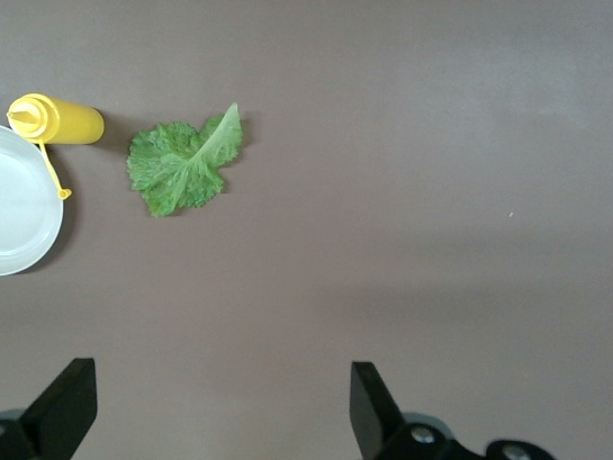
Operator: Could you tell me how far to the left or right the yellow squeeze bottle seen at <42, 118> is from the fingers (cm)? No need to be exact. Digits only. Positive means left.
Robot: 19
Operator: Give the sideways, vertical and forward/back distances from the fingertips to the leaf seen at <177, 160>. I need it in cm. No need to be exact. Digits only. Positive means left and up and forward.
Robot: (8, 8, 39)
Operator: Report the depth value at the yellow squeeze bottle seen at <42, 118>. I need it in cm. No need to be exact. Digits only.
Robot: 41
